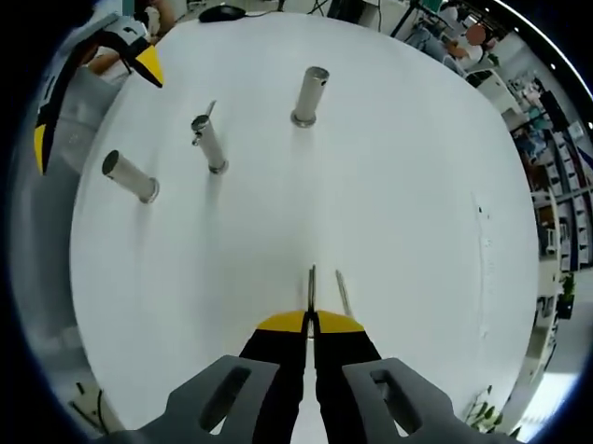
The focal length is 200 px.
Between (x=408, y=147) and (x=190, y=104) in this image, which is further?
(x=408, y=147)

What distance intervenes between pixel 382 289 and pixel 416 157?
166mm

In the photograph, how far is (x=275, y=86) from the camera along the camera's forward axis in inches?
7.64

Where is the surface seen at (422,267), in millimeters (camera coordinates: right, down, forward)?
(134, 48, 177)

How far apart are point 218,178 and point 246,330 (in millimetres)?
132

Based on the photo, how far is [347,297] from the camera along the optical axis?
159 millimetres

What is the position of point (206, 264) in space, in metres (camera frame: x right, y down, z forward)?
(-0.073, 0.034, 0.147)

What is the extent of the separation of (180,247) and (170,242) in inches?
0.45

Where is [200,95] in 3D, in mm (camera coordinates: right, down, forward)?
(-115, -149, 178)

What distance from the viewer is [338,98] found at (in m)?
0.204

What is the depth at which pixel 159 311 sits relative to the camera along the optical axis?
13.1 centimetres

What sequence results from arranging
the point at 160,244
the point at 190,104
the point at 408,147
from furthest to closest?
the point at 408,147, the point at 190,104, the point at 160,244

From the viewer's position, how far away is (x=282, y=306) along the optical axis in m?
0.150

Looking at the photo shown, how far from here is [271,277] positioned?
6.05 inches

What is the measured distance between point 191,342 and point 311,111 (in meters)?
0.236

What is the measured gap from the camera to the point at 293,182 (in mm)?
172

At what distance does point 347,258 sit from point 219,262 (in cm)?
10.8

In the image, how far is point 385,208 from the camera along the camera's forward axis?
7.16 inches

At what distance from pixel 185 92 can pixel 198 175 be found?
0.129 metres

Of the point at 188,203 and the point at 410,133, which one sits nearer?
the point at 188,203

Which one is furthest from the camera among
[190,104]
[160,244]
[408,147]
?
[408,147]

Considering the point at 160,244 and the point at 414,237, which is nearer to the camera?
the point at 160,244

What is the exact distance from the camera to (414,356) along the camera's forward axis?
15.5 centimetres
